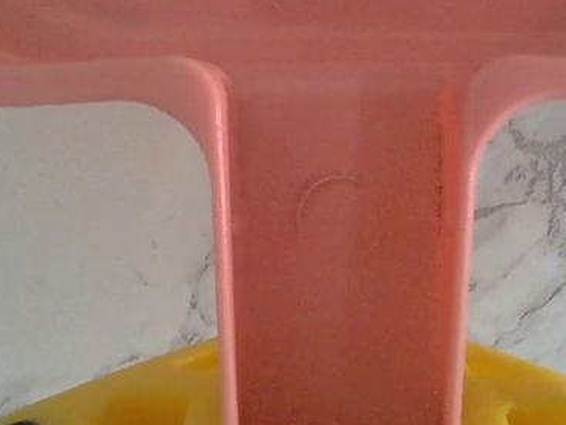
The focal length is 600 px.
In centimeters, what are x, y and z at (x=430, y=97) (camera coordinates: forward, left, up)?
(6.0, -1.5, 1.2)

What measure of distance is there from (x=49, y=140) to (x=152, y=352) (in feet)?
0.212

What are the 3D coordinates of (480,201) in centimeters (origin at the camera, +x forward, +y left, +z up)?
(13.8, -4.7, 0.3)

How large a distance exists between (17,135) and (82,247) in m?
0.030

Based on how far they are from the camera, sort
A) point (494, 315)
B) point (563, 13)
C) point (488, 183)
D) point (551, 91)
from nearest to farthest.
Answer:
point (551, 91), point (563, 13), point (488, 183), point (494, 315)

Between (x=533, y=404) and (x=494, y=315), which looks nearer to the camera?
(x=533, y=404)

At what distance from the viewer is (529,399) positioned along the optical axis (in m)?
0.071

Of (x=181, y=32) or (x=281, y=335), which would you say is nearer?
(x=281, y=335)

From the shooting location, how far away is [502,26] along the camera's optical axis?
0.294 feet

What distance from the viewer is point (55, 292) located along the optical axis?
0.155m

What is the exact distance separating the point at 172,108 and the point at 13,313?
12.0 cm

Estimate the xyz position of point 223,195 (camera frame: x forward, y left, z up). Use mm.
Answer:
(61, 6, 2)

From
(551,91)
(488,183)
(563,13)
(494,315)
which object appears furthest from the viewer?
(494,315)

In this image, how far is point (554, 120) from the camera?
0.126 metres

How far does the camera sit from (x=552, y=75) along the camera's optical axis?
0.054 metres

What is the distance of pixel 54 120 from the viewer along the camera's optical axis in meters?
0.129

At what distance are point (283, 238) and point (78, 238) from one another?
94mm

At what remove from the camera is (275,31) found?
94 millimetres

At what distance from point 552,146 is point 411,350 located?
0.086m

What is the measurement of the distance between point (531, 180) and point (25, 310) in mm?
128

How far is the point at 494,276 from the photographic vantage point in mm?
151

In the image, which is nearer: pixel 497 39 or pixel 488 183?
pixel 497 39

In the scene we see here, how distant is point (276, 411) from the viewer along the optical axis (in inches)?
2.68
